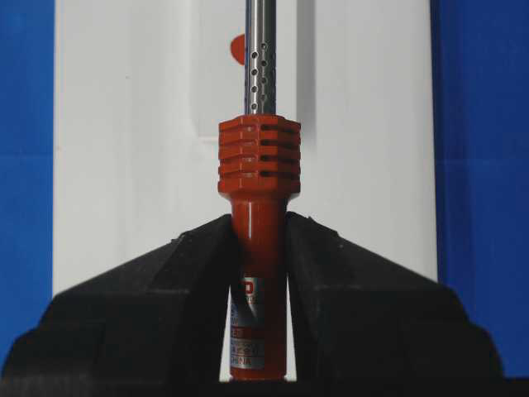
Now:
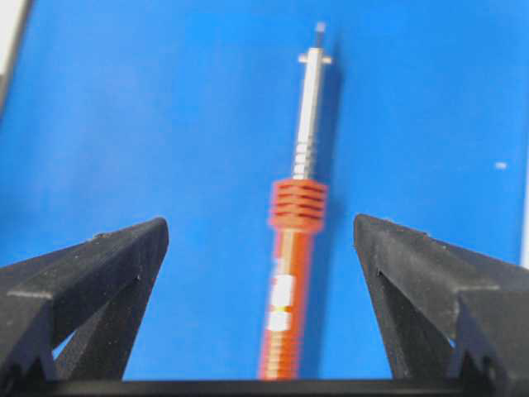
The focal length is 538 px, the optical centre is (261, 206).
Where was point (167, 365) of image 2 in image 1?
out of view
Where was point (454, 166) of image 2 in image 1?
out of view
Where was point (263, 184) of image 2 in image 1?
out of view
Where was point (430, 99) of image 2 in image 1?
out of view
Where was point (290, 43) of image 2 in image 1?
out of view
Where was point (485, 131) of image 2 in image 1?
out of view
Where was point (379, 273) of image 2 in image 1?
on the gripper
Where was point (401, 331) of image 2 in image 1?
on the gripper
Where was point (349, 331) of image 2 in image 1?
out of view
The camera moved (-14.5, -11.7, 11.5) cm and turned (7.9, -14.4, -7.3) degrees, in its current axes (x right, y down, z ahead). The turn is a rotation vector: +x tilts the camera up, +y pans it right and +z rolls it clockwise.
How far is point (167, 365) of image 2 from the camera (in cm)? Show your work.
In image 1: out of view, so can't triangulate
Estimated depth: about 27.6 cm
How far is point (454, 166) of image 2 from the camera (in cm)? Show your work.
In image 1: out of view, so can't triangulate
Estimated depth: about 26.8 cm
